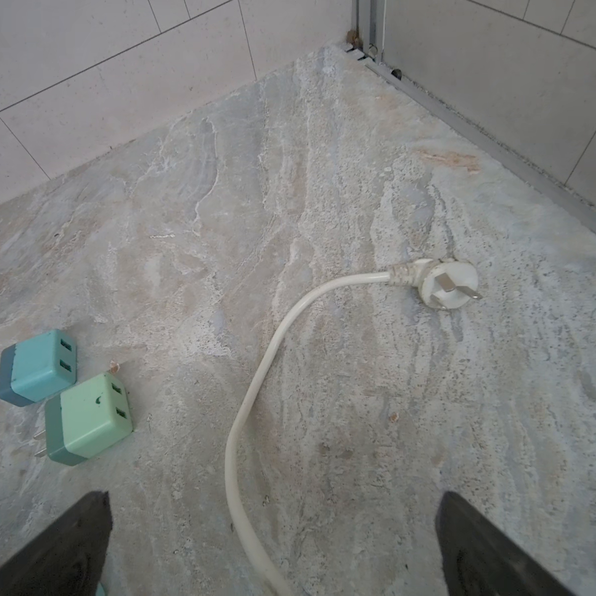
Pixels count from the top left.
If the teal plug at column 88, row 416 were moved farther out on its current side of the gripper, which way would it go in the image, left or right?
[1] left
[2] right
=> 1
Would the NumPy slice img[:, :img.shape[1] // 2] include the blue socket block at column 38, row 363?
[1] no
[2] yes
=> 2
